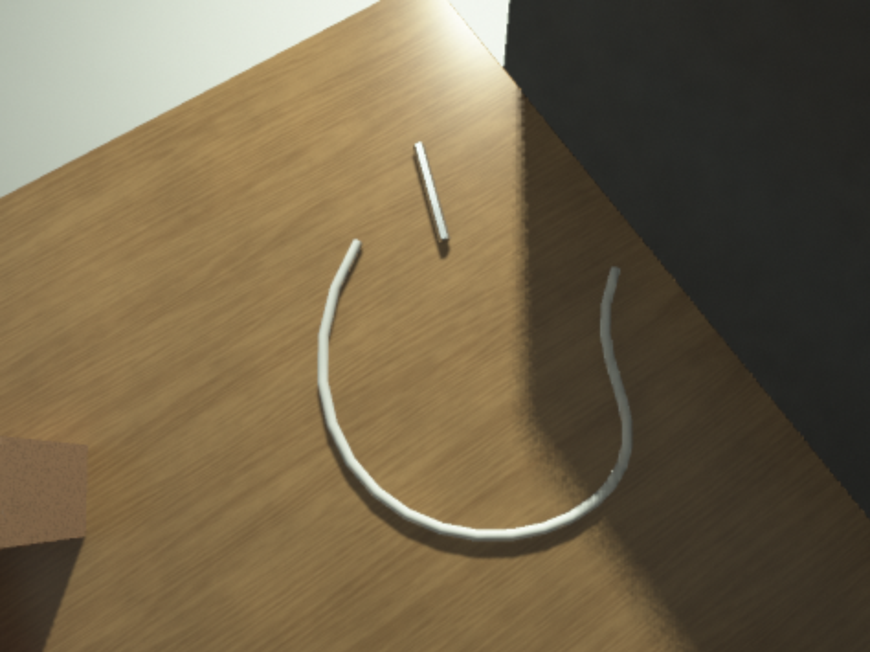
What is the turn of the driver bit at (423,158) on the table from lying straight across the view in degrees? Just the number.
76
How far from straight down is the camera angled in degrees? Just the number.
17
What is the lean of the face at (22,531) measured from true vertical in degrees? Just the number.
0
